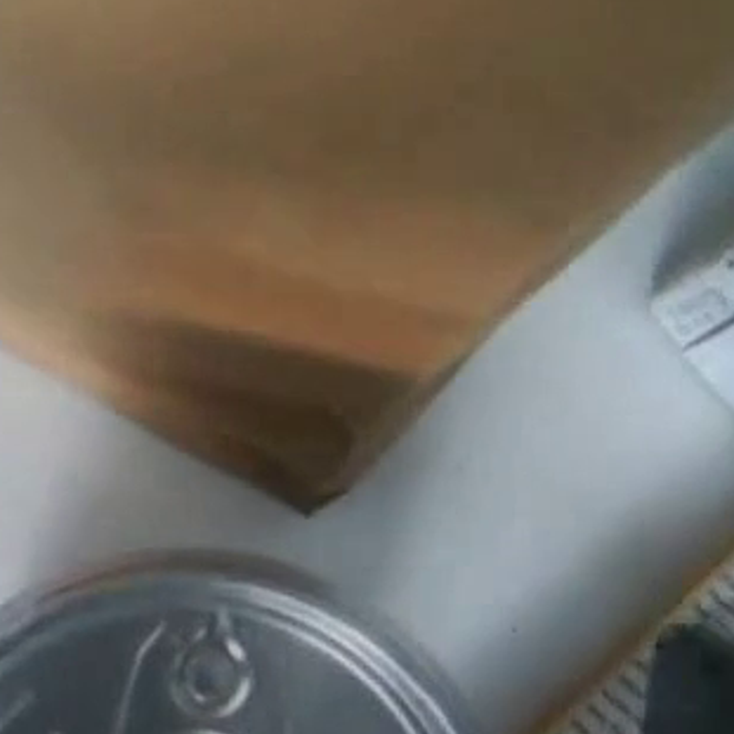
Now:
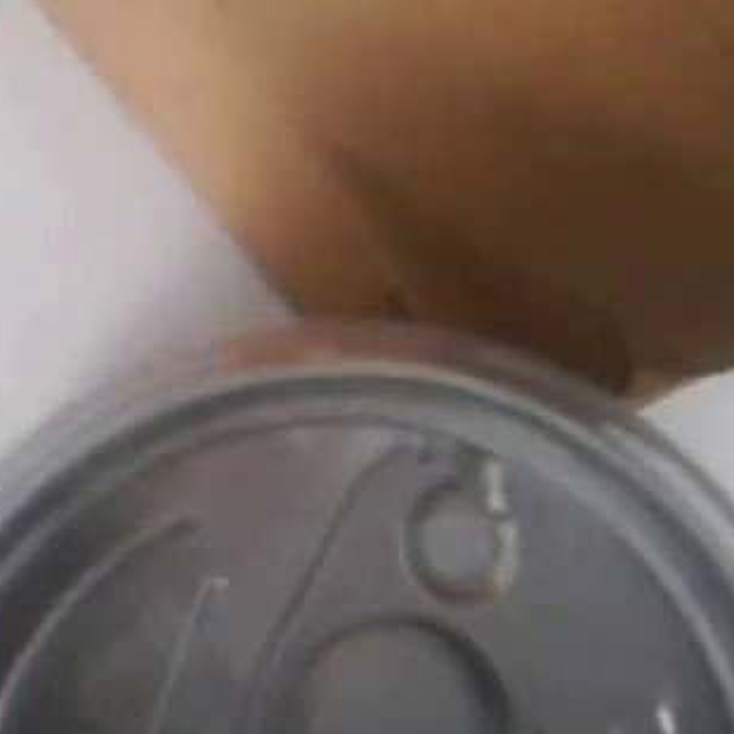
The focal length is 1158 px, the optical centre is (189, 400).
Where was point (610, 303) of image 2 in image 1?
[290, 397]
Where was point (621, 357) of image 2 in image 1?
[329, 422]
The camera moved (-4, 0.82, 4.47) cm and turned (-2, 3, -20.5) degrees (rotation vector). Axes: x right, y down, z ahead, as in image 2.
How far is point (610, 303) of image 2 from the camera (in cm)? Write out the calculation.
In image 1: (290, 397)
Lens distortion: small
Without the rotation = (290, 397) rotated by (2, -3, 20.5) degrees = (232, 382)
Disparity in x = 232 - 610 = -378 px
Pixels from centre = 232 - 189 = 43 px
Depth = (focal length * move right - pixels from centre * move ahead) / disparity = (1158 * (-4) - 43 * 4.47) / (-378) = (-4632 - 192.21) / (-378) = -4824.21 / (-378) = 12.8 cm
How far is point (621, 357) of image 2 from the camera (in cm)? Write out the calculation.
In image 1: (329, 422)
Lens distortion: small
Without the rotation = (329, 422) rotated by (2, -3, 20.5) degrees = (260, 419)
Disparity in x = 260 - 621 = -361 px
Pixels from centre = 260 - 189 = 71 px
Depth = (focal length * move right - pixels from centre * move ahead) / disparity = (1158 * (-4) - 71 * 4.47) / (-361) = (-4632 - 317.37) / (-361) = -4949.37 / (-361) = 13.7 cm
